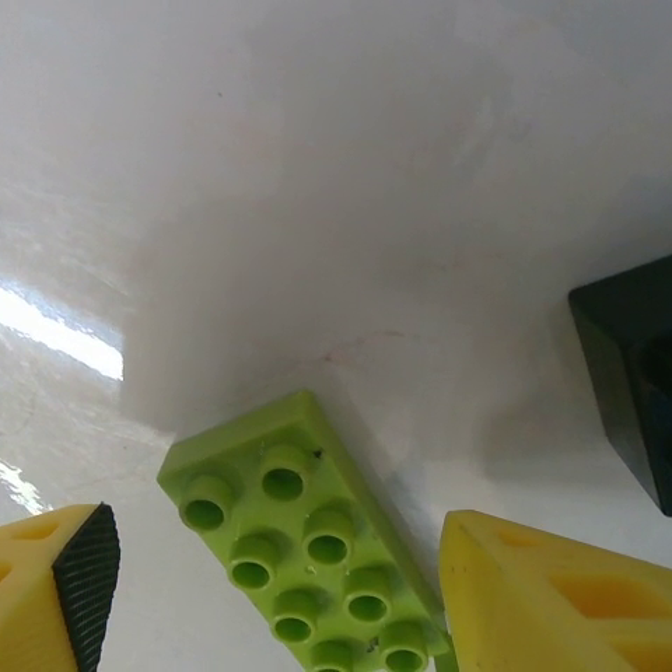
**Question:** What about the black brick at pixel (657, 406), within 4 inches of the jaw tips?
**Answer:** yes

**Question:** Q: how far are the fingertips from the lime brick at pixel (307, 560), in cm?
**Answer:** 1.3

